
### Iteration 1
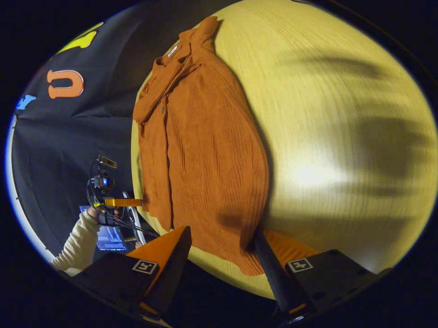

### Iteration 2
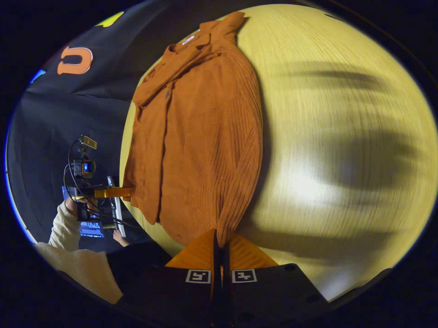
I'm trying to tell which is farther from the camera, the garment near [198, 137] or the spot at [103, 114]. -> spot at [103, 114]
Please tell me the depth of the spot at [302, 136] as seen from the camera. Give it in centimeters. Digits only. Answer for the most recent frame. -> 10.8
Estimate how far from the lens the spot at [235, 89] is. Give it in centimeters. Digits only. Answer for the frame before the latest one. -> 14.5
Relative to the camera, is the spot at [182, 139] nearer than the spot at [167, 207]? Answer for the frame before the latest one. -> yes
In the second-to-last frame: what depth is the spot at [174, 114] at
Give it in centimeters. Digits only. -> 24.5
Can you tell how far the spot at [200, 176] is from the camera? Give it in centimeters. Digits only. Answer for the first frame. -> 19.6
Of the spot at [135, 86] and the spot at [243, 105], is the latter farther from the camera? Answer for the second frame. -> no
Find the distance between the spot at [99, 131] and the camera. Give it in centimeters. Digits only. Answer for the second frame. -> 72.2
